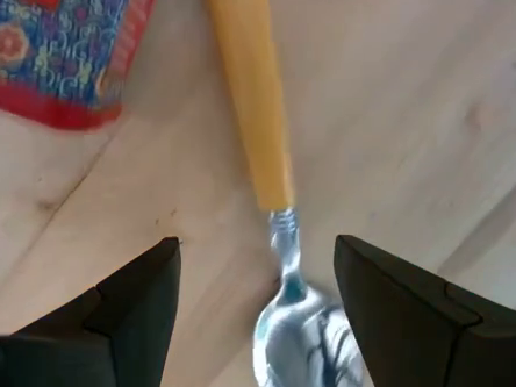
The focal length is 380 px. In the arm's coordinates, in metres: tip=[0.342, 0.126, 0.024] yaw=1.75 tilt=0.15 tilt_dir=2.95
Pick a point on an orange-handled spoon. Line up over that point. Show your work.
Orange-handled spoon: pixel (260, 160)
Where the gripper would land: (254, 224)
Offset right in the image ~ 0.000 m
Offset up in the image ~ 0.024 m
Image right, in the arm's axes = (cos(yaw), sin(yaw)) = (cos(1.75), sin(1.75)) = (-0.178, 0.984)
Image up, in the arm's axes = (-sin(yaw), cos(yaw)) = (-0.984, -0.178)
Move = offset right * image right + offset up * image up = 0.000 * (-0.178, 0.984) + 0.024 * (-0.984, -0.178) = (-0.024, -0.004) m
Target = tip + move = (0.342, 0.126) + (-0.024, -0.004) = (0.318, 0.122) m
Distance to move = sqrt((-0.024)**2 + (-0.004)**2) = 0.024 m
Lined up before the move (within 0.02 m)? 0.024 >= 0.02, so no
